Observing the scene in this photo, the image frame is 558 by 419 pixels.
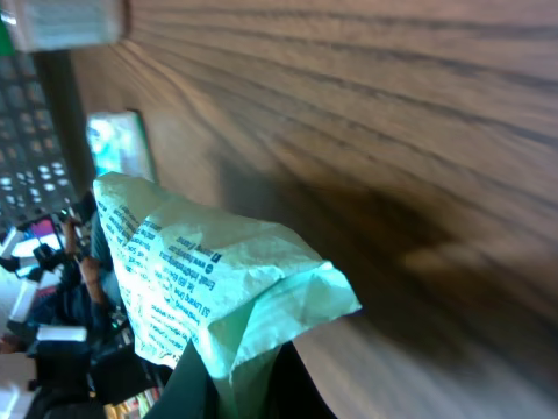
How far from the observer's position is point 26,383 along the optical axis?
14.86 inches

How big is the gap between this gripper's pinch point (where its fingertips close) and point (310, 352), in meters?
0.055

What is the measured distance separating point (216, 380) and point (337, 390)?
0.264 ft

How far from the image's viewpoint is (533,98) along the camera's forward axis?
2.25 inches

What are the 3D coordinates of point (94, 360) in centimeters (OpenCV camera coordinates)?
(-22.6, 18.5, 44.6)

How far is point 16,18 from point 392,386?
0.222m

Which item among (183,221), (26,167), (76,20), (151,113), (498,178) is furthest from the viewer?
(26,167)

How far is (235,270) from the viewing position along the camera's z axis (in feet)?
0.243

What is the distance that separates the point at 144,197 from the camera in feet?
0.354

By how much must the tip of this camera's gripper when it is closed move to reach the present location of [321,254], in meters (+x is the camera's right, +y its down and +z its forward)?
(0.019, -0.021, 0.022)

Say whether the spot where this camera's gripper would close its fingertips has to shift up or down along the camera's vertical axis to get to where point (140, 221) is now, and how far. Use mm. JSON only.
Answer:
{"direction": "up", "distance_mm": 31}

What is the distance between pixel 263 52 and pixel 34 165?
0.519m

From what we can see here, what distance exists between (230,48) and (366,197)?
0.234 ft

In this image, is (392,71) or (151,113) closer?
(392,71)

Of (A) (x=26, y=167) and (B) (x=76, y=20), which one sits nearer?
(B) (x=76, y=20)

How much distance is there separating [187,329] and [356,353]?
2.30 inches

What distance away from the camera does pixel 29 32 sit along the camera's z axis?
0.594 ft

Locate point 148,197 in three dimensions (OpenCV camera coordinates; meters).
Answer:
(-0.038, -0.004, 0.108)

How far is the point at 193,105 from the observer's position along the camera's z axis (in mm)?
168

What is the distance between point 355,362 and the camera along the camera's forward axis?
0.118 metres

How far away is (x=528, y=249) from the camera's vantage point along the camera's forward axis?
64 millimetres

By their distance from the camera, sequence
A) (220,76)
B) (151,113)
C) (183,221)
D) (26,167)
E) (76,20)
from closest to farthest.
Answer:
(183,221) → (220,76) → (76,20) → (151,113) → (26,167)

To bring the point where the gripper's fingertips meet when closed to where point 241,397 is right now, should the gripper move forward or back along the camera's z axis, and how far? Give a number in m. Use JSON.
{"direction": "back", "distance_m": 0.027}

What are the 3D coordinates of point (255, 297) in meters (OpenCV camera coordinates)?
(-0.005, 0.017, 0.072)

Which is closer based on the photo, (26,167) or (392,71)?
(392,71)

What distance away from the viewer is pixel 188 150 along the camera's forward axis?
0.190 metres

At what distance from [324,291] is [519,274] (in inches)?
1.30
